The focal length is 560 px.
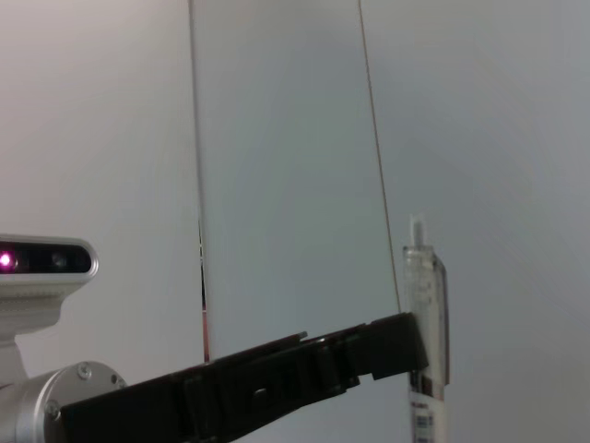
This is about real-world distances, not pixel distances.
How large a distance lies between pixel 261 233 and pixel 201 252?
6.16 inches

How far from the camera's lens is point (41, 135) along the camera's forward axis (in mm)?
779

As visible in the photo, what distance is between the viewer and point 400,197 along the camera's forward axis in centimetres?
57.7

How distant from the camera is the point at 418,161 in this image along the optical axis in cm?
56.2

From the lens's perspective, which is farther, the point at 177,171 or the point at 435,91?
the point at 177,171

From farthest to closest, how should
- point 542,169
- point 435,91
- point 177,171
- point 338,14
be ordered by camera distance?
1. point 177,171
2. point 338,14
3. point 435,91
4. point 542,169

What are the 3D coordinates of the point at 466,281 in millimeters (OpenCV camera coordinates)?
(150, 54, 512)

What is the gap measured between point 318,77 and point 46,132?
390mm

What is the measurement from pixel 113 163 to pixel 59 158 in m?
0.075

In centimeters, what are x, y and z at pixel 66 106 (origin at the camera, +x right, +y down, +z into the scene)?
(-33.6, -16.6, 80.7)

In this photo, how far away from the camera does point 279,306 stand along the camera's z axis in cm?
73.7

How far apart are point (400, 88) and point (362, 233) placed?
0.161 meters

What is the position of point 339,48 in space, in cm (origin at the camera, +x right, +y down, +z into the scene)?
(4.5, -20.6, 66.4)

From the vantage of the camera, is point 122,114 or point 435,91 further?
point 122,114

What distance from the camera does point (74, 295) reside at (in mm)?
768

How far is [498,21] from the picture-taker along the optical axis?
1.642 feet

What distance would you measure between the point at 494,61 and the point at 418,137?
100mm

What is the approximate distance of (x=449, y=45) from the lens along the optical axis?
0.539 metres

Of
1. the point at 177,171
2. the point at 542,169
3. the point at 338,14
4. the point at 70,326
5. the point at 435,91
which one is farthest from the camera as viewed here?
the point at 177,171

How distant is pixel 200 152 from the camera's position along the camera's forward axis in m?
0.919

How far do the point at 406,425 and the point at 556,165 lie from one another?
11.35 inches

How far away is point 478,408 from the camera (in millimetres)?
498

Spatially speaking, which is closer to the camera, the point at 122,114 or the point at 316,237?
the point at 316,237
